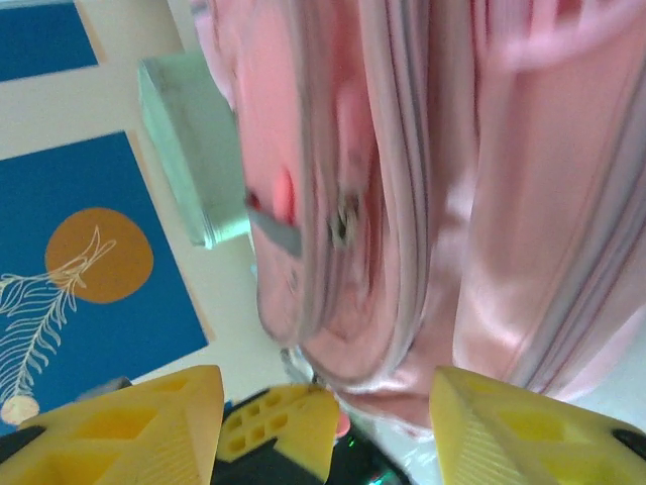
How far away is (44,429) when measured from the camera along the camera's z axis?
6.3 cm

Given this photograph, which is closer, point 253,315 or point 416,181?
point 416,181

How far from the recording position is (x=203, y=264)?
2.414ft

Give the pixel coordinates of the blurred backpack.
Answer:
[424,202]

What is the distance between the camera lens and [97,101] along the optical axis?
2.117 feet

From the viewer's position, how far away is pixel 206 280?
74.1 cm

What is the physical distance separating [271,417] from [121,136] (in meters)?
0.61

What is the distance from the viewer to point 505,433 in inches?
2.47

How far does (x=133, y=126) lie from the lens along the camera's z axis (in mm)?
671

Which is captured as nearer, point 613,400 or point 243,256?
point 613,400

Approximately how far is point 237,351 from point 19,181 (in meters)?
0.47

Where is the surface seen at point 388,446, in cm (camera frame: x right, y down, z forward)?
(8.0, 24.1, 46.2)

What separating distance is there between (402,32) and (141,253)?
68.5 cm

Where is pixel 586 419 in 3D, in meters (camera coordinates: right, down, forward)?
(0.046, 0.031, 0.067)

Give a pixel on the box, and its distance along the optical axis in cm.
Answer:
[193, 152], 49.8 cm

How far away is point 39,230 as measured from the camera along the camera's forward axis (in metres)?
0.62

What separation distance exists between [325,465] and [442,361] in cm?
8.3

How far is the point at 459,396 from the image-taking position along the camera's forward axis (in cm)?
7.6

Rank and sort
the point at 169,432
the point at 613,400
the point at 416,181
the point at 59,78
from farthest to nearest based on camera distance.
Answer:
the point at 59,78 > the point at 613,400 > the point at 416,181 > the point at 169,432
